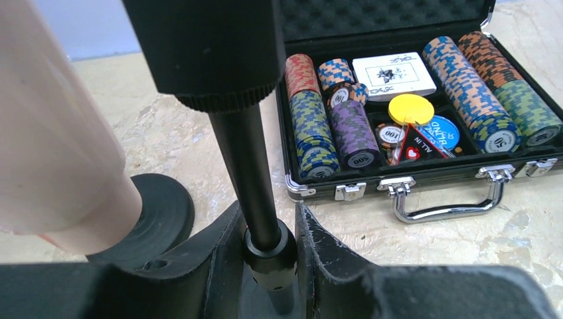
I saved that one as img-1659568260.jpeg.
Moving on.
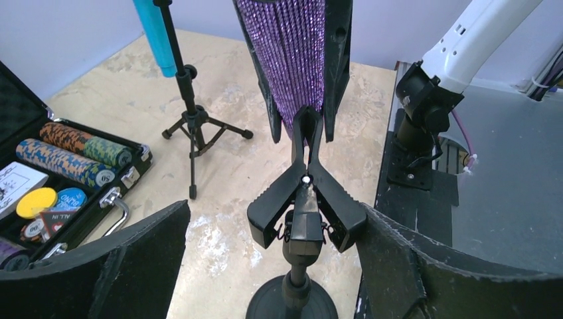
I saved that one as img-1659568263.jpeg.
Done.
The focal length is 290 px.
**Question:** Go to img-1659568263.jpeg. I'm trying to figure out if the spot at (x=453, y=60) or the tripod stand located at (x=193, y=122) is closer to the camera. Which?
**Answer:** the spot at (x=453, y=60)

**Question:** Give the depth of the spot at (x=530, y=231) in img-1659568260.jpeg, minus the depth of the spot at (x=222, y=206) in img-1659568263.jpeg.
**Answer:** -177mm

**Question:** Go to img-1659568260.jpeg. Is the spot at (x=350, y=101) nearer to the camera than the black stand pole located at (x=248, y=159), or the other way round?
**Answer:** the black stand pole located at (x=248, y=159)

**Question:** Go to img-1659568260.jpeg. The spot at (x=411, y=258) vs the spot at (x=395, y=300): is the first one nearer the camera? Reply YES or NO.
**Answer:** NO

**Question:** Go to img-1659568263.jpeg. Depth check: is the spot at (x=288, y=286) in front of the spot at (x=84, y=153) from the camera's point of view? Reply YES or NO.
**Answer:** YES

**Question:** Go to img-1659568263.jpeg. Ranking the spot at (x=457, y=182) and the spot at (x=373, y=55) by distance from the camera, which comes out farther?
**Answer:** the spot at (x=373, y=55)

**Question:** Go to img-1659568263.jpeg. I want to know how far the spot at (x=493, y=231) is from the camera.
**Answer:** 413mm

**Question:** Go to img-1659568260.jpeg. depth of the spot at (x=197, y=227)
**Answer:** 290mm

